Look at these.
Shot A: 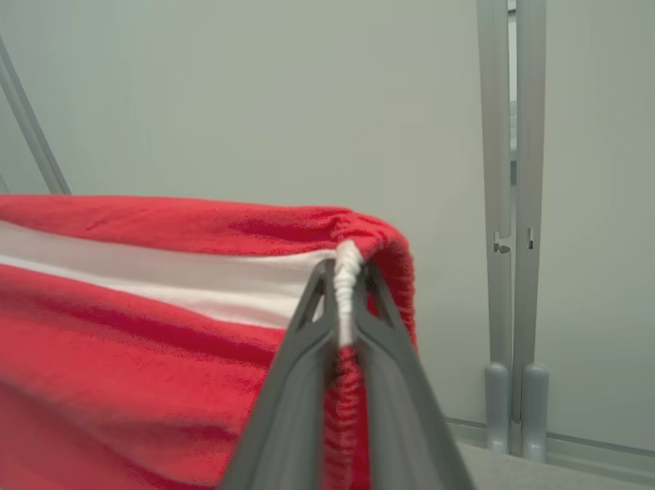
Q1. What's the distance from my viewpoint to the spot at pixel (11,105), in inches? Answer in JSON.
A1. {"result_in": 31.8}

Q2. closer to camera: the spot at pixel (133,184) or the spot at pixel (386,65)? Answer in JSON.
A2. {"result": "spot at pixel (386,65)"}

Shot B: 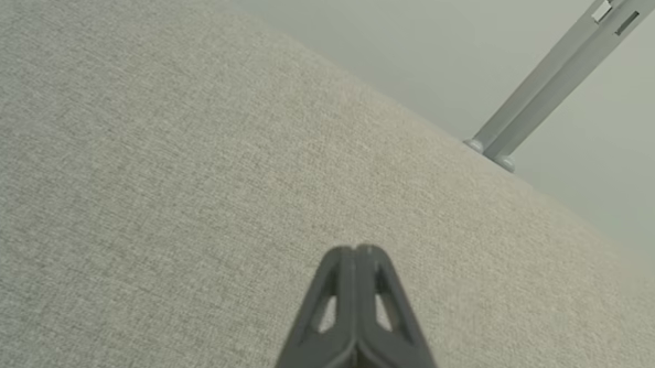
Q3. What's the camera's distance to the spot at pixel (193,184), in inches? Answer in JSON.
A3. {"result_in": 9.5}

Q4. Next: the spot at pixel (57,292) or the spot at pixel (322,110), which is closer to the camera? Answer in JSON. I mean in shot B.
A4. {"result": "spot at pixel (57,292)"}

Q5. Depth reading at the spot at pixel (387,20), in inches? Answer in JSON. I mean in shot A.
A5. {"result_in": 20.1}

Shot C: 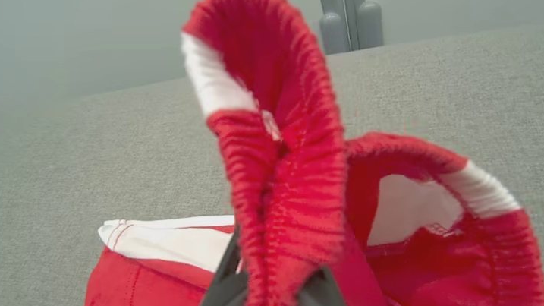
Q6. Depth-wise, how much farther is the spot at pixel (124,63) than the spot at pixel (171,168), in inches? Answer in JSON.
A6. {"result_in": 18.1}

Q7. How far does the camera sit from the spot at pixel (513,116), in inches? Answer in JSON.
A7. {"result_in": 10.2}

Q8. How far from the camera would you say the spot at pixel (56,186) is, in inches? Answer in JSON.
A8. {"result_in": 13.9}

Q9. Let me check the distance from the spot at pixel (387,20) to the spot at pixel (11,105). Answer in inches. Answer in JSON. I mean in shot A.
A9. {"result_in": 31.3}

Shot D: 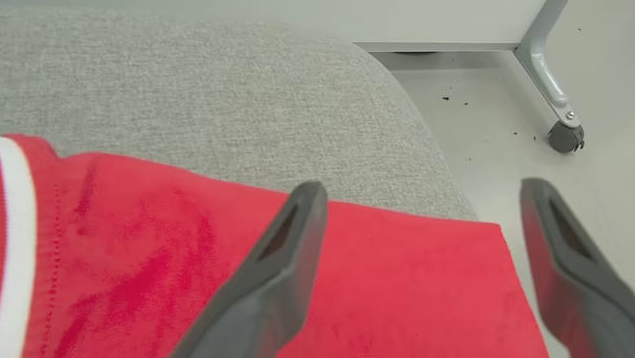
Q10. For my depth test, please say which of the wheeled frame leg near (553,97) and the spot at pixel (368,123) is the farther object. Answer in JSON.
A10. {"result": "wheeled frame leg near (553,97)"}

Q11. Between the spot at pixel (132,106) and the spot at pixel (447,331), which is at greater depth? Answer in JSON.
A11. {"result": "spot at pixel (132,106)"}

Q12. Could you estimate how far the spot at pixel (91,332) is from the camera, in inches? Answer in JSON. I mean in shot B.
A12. {"result_in": 6.9}

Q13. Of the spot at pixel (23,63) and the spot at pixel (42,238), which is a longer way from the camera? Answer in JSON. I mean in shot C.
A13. {"result": "spot at pixel (23,63)"}

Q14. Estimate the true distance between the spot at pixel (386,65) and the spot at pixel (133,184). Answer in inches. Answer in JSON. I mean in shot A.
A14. {"result_in": 23.5}

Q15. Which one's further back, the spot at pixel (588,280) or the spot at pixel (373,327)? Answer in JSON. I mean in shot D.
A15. {"result": "spot at pixel (373,327)"}

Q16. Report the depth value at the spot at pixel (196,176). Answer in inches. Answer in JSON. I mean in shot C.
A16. {"result_in": 12.0}

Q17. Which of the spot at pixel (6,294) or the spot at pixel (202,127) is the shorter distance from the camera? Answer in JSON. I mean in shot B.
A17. {"result": "spot at pixel (6,294)"}

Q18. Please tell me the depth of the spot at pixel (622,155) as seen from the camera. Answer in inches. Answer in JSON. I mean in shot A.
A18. {"result_in": 19.0}

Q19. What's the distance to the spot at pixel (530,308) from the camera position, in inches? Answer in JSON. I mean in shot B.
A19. {"result_in": 12.1}

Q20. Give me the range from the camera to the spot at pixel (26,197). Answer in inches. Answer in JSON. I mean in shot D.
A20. {"result_in": 6.1}

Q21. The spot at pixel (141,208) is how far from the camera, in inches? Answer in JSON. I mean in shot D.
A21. {"result_in": 6.7}

